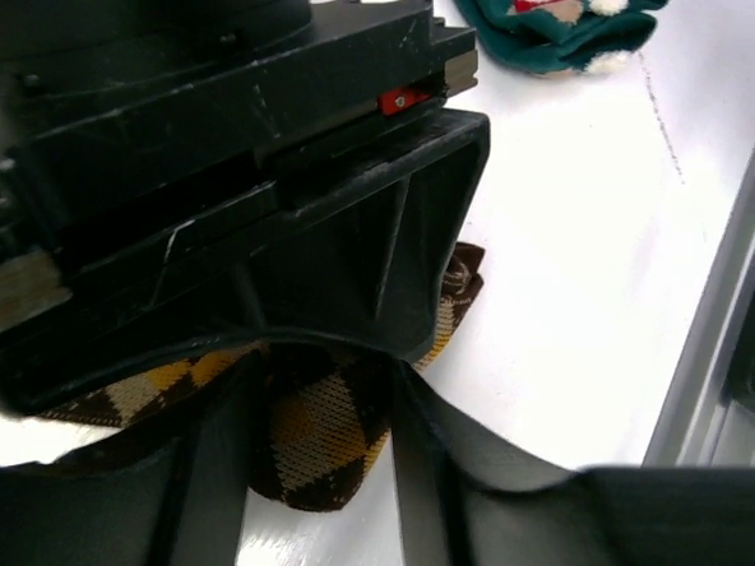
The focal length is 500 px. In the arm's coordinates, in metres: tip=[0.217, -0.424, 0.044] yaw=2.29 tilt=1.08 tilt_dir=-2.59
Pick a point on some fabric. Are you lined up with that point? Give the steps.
Fabric: pixel (538, 37)
Spot straight below the gripper: (322, 369)
Offset right in the image ≈ 0.089 m
Offset up in the image ≈ 0.138 m
Image right, in the arm's axes = (cos(yaw), sin(yaw)) = (cos(2.29), sin(2.29)) = (-0.659, 0.752)
Image up, in the arm's axes = (-sin(yaw), cos(yaw)) = (-0.752, -0.659)
Move = offset right × image right + offset up × image up = 0.089 × (-0.659, 0.752) + 0.138 × (-0.752, -0.659) = (-0.162, -0.024) m
New position = tip + move = (0.217, -0.424) + (-0.162, -0.024) = (0.055, -0.448) m
Length of the move = √((-0.162)² + (-0.024)²) = 0.164 m
Lined up (within 0.02 m)? 0.164 ≥ 0.02, so no
